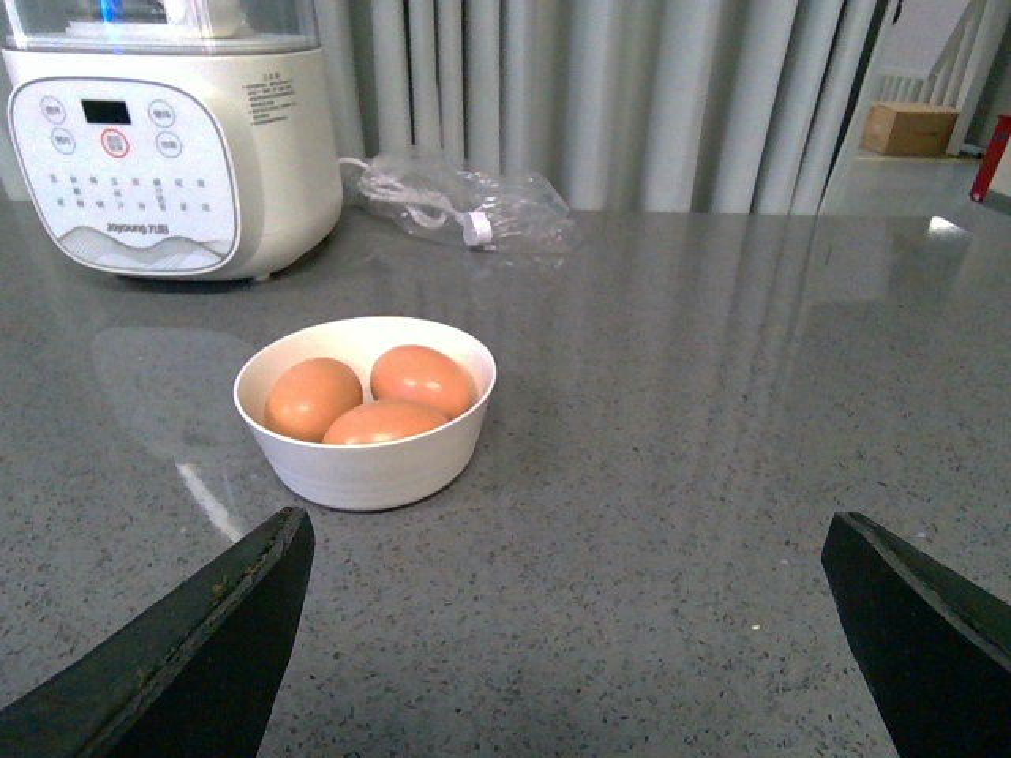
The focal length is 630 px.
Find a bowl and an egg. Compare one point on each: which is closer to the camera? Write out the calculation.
Bowl: pixel (384, 474), depth: about 25.7 cm
Egg: pixel (408, 371), depth: about 30.7 cm
Comparison: 25.7 < 30.7
Closer to the camera: bowl
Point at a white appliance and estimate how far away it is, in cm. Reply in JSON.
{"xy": [174, 130], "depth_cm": 40.9}
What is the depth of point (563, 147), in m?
0.71
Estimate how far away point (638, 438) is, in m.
0.33
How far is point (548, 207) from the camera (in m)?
0.59
